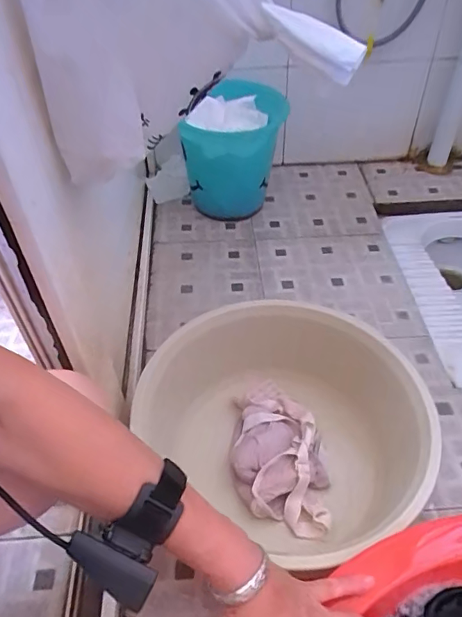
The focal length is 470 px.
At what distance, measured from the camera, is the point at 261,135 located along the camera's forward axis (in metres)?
0.90

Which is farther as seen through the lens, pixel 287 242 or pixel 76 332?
pixel 287 242

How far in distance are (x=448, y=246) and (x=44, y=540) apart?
1040 millimetres

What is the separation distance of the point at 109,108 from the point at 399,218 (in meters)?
0.85

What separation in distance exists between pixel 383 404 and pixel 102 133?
1.740ft

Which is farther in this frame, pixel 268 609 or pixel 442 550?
pixel 442 550

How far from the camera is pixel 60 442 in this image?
0.33 metres

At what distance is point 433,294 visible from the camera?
94.9cm

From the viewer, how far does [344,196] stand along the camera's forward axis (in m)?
1.11

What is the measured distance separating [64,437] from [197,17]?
1.126ft

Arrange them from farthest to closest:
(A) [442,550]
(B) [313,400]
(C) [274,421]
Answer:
(B) [313,400] → (C) [274,421] → (A) [442,550]

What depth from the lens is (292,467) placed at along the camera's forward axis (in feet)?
2.01

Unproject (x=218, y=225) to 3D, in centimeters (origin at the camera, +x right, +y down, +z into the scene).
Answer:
(-2.8, -18.7, 105.7)

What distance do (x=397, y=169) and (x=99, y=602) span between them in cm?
111.6

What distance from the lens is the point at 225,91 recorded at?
1.01 metres

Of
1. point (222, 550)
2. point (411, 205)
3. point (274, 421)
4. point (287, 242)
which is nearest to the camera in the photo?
point (222, 550)

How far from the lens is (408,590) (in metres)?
0.44

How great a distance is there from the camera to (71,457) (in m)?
0.34

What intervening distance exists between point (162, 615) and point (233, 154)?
0.76 m

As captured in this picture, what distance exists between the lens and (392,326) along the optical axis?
2.829 feet

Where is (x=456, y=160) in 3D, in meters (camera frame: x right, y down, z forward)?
(0.588, -0.386, 1.226)

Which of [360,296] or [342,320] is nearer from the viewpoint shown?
[342,320]

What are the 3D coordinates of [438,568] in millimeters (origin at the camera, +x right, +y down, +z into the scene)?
(190, 239, 433)
